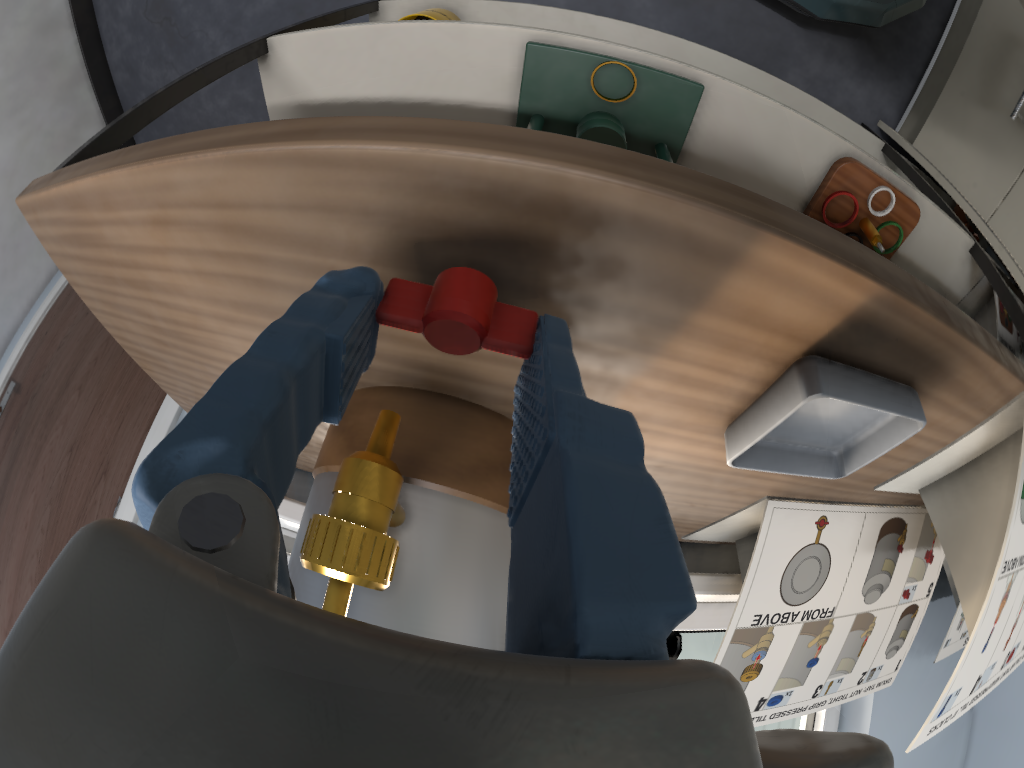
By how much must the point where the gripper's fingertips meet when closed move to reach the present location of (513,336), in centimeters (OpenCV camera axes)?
(-0.4, -0.3, -1.8)

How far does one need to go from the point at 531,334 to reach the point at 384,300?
0.159 feet

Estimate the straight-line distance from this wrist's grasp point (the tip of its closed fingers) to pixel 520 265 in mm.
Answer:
35

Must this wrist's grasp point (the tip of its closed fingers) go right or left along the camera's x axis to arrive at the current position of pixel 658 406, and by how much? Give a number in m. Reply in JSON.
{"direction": "right", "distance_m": 0.079}

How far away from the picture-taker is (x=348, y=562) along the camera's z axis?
0.128 m

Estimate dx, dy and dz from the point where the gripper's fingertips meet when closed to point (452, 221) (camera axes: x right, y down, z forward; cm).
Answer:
(-2.6, -4.8, -0.6)

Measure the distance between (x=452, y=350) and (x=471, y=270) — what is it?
1.05 inches

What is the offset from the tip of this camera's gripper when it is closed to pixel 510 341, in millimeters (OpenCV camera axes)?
(-5, -2, -19)

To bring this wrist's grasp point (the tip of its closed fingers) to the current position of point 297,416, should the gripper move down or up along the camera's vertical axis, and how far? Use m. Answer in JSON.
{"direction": "down", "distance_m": 0.019}

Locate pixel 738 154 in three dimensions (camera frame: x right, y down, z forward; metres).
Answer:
(0.282, -0.285, 0.391)

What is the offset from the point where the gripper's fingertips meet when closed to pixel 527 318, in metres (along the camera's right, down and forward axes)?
(0.001, -0.010, -0.013)

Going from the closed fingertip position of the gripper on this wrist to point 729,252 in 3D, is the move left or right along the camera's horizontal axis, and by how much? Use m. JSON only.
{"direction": "right", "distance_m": 0.074}

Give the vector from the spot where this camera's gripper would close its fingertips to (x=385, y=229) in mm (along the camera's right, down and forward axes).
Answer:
(-54, -49, 1)

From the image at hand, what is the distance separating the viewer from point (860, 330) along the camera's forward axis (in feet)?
0.451

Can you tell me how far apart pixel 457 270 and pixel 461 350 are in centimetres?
2.6

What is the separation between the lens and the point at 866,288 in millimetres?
119

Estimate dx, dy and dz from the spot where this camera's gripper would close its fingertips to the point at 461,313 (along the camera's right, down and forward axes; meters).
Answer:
(-0.019, -0.009, -0.028)

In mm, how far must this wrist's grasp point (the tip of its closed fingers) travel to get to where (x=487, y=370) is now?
76

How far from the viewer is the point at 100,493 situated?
43.1 cm

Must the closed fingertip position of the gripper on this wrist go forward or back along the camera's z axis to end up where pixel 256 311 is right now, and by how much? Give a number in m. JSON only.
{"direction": "forward", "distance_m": 0.059}
